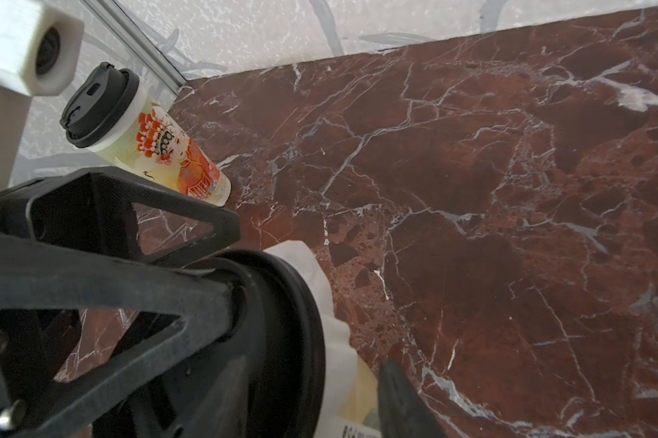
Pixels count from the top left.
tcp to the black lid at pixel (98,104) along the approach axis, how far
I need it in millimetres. 244
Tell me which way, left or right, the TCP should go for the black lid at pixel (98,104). left
